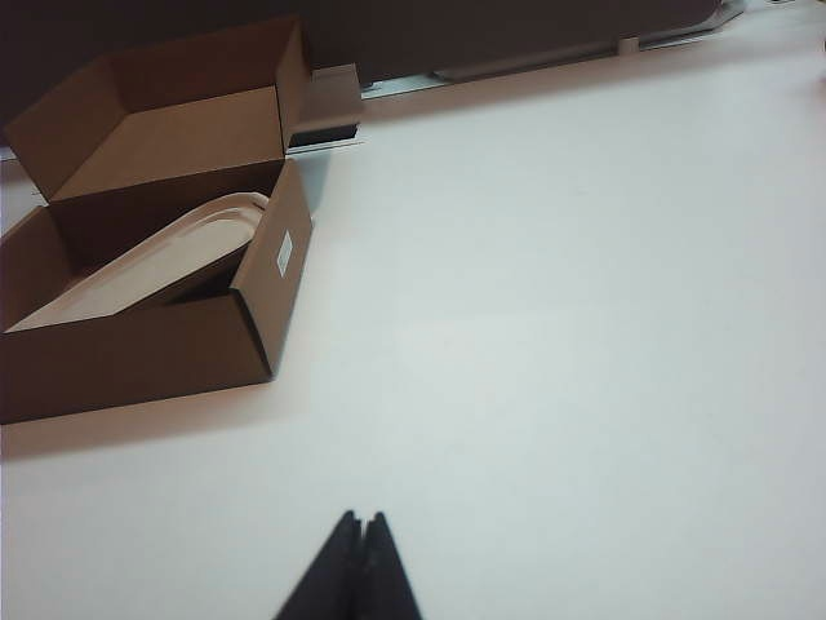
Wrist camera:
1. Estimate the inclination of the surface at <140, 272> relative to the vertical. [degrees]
81 deg
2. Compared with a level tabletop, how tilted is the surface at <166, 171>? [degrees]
3 deg
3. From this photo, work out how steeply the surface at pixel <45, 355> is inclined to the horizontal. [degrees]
90 deg
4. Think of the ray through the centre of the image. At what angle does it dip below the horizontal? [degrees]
36 deg
